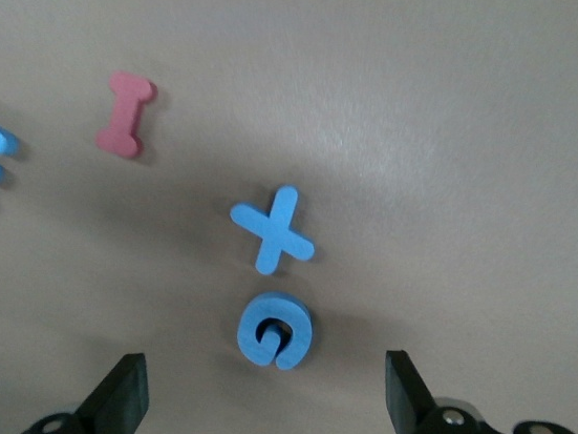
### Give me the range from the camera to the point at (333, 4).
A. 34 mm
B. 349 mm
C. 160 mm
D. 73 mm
C. 160 mm

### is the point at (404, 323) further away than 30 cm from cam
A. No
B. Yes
A. No

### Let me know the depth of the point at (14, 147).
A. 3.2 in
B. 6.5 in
B. 6.5 in

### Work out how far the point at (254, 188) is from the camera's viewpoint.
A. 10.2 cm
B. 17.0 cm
B. 17.0 cm

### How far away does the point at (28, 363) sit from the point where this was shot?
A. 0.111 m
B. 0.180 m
B. 0.180 m

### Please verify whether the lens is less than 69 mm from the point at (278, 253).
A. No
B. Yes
A. No

